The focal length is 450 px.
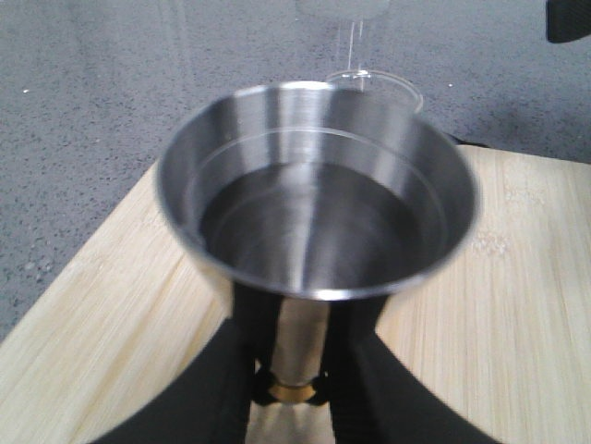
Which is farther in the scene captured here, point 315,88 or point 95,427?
point 95,427

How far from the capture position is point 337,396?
0.325ft

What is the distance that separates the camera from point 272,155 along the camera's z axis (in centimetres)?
8.6

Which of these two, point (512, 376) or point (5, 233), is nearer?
point (512, 376)

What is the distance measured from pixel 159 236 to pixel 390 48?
308 millimetres

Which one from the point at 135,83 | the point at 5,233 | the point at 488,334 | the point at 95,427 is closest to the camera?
the point at 95,427

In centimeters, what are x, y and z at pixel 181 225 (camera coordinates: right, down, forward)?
(-1.7, 0.3, 6.6)

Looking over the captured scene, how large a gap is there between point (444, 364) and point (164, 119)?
0.824 feet

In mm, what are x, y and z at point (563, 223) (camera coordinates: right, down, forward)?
(137, 10, 235)

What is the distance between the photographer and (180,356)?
176 mm

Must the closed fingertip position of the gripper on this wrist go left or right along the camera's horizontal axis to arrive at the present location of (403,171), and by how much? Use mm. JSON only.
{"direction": "right", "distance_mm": 20}

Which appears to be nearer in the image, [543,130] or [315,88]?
[315,88]

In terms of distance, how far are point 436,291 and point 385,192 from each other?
13.1cm

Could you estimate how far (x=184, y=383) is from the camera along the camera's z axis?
76 millimetres

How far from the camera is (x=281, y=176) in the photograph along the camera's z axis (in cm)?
8.8

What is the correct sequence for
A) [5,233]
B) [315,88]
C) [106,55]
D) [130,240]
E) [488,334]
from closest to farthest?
[315,88] → [488,334] → [130,240] → [5,233] → [106,55]

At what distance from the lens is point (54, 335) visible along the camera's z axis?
18.1 centimetres

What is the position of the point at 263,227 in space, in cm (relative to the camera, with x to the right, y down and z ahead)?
(-0.6, 0.5, 9.0)

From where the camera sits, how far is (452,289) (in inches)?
7.98

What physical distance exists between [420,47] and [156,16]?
0.271 meters

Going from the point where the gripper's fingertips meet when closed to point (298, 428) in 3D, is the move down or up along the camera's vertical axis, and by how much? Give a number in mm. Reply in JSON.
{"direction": "down", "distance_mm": 43}

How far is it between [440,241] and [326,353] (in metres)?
0.031

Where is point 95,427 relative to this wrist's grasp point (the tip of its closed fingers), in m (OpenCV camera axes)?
(-0.068, 0.043, 0.040)

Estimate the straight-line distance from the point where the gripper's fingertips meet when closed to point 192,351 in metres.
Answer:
0.077

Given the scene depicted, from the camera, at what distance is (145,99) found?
35.3 cm

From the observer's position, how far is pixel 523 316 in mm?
193

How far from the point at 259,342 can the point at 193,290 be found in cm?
12.9
